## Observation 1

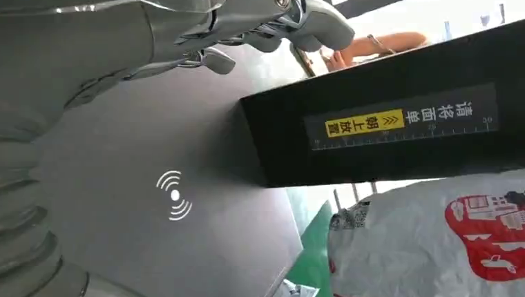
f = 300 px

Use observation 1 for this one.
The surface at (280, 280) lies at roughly 473mm from the camera.
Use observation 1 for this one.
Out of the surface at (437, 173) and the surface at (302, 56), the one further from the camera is the surface at (302, 56).
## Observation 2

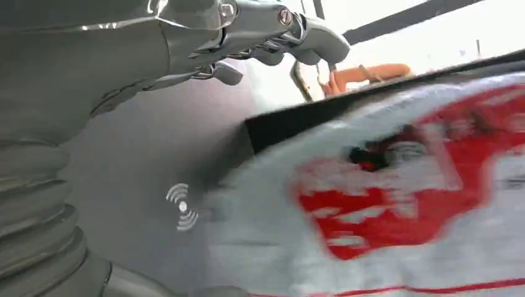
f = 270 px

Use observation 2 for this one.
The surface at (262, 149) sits 453mm from the camera.
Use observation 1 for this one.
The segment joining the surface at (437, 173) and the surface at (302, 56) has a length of 437mm.
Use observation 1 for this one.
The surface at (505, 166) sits 307mm from the camera.
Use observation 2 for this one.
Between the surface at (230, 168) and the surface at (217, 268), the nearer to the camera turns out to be the surface at (217, 268).
